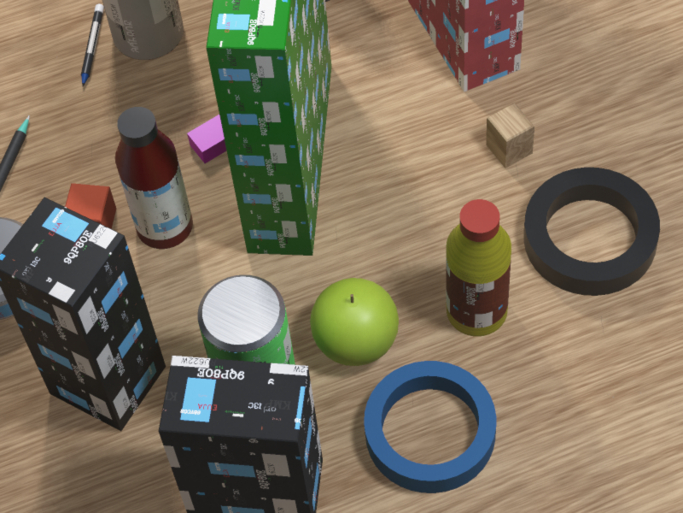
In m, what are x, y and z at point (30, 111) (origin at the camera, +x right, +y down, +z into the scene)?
(-0.280, -0.130, 1.497)

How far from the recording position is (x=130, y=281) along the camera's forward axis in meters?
1.222

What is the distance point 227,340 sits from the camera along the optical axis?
4.021 feet

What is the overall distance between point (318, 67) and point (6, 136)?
11.84 inches

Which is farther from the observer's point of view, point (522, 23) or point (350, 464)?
point (522, 23)

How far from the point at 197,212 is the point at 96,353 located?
242 mm

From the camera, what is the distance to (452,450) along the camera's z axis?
4.276 feet

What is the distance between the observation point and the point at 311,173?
1.364 m

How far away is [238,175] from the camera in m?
1.304

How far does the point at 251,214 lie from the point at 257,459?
0.835 feet

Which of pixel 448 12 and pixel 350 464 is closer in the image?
pixel 350 464

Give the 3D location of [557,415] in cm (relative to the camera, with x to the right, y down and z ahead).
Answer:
(17.1, 12.5, 131.4)

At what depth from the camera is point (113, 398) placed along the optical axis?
1.285 metres

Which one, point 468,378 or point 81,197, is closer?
point 468,378

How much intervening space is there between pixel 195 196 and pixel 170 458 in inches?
12.63

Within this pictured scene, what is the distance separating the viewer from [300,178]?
1.301 m

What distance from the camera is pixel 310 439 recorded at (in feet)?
3.971

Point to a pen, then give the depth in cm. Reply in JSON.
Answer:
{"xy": [91, 43], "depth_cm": 152.3}
